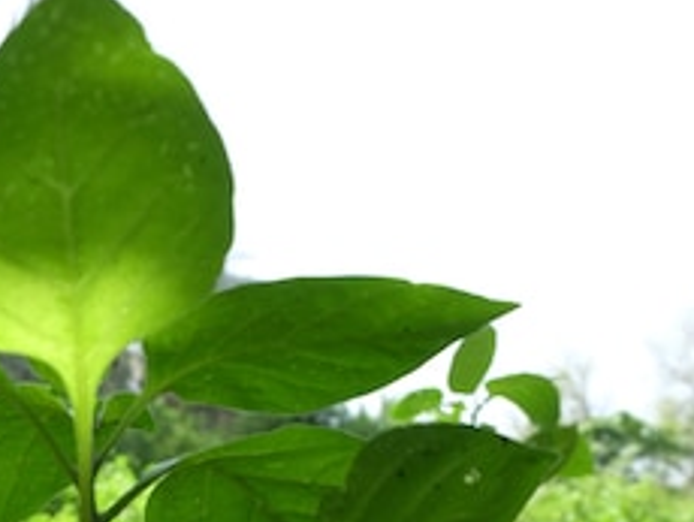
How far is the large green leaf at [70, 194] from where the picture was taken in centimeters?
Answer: 31
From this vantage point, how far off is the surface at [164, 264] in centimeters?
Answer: 32
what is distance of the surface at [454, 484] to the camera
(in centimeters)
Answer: 33
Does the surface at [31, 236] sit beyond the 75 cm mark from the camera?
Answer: no
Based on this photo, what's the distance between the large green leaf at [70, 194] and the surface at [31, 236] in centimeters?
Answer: 1
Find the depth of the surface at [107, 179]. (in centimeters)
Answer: 31
